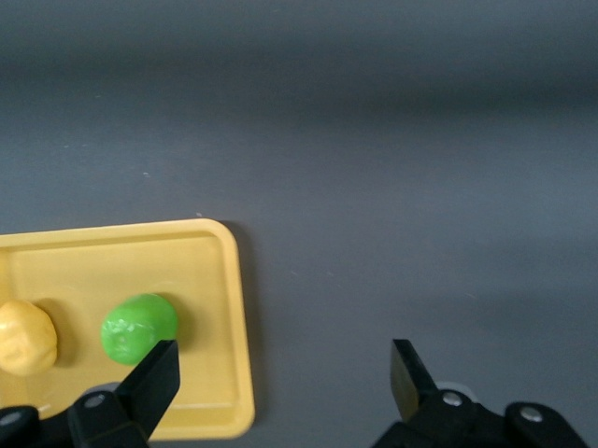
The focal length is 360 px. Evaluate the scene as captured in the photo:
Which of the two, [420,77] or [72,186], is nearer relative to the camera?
[420,77]

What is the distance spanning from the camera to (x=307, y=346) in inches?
17.48

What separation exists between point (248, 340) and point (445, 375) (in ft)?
0.80

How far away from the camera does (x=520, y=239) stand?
1.359ft

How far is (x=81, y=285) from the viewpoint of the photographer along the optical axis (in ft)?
1.49

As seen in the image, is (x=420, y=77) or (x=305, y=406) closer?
(x=420, y=77)

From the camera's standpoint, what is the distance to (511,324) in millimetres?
426

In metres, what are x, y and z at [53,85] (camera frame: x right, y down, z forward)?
(-0.295, -0.167, 0.426)

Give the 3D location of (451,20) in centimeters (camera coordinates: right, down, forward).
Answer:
(16.5, -22.5, 39.2)

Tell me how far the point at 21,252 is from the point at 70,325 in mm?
111

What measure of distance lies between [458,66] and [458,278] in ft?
0.79

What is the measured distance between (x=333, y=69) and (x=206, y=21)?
15.5cm

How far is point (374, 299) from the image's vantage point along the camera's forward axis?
0.43m

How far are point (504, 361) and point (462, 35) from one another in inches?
14.99

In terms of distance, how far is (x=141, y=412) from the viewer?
0.388 feet

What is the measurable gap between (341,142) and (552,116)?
23.5 cm

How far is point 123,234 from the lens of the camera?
1.346 feet

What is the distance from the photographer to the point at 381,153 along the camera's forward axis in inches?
16.24

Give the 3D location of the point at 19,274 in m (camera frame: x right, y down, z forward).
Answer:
(-0.359, 0.063, 0.456)

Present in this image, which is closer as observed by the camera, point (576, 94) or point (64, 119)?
point (576, 94)

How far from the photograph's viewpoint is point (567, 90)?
0.39 metres
